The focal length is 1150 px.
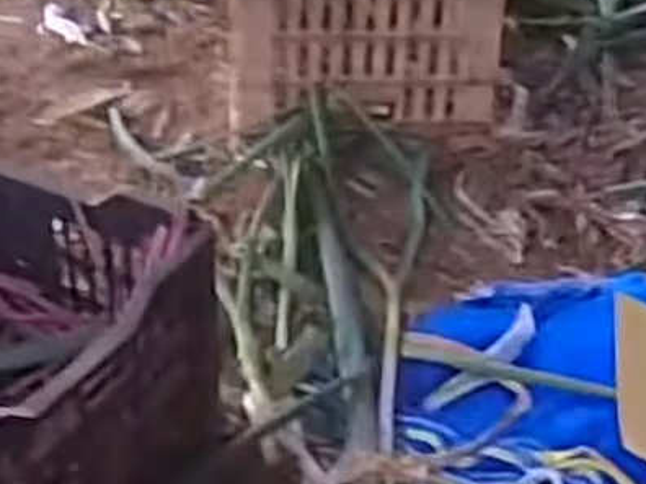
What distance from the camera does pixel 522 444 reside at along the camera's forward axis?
971 mm

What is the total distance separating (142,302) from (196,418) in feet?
0.568

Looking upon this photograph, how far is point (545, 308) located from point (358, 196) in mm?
278

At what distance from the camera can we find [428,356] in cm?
113.9

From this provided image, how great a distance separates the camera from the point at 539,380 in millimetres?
1038

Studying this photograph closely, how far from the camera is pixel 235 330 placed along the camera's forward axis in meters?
1.154

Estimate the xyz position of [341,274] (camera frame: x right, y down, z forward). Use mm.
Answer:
(21, 35, 1231)

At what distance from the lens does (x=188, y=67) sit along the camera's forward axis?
1582mm

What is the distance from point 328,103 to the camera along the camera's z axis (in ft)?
4.595

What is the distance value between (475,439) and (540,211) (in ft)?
1.385

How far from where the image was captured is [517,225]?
1.318 m

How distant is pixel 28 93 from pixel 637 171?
78.5cm

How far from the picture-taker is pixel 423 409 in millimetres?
1075

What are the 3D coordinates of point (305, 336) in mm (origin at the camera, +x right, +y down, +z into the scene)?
(-16, 95, 1160)

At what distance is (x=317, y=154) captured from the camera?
1.362 meters

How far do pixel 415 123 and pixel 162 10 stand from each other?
467mm

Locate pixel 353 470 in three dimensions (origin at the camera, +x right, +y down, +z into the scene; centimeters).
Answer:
(2.7, 20.2, 101.7)
